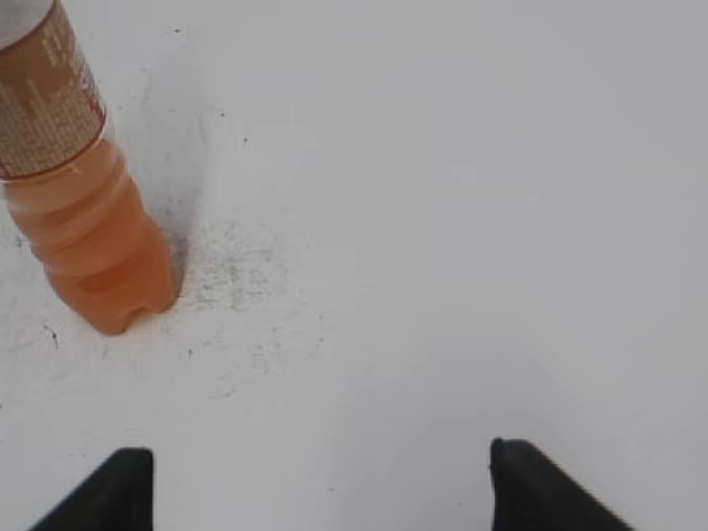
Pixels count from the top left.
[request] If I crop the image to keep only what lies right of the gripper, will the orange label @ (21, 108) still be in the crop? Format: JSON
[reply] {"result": "no"}
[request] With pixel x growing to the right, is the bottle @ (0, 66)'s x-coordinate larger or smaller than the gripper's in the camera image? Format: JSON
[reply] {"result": "smaller"}
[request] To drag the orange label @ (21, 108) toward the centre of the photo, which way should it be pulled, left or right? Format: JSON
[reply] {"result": "right"}
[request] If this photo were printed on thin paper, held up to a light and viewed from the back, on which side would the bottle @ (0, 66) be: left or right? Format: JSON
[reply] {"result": "right"}
